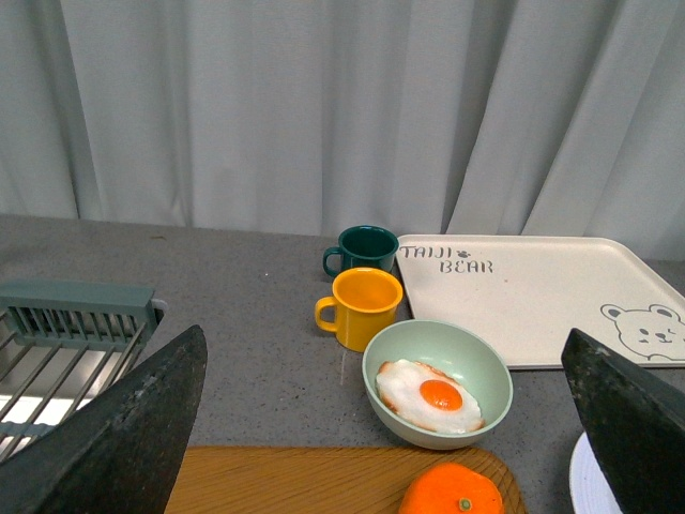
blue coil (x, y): Not in this picture.
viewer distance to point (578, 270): 25.2 inches.
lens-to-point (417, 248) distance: 26.2 inches.
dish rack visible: Y.
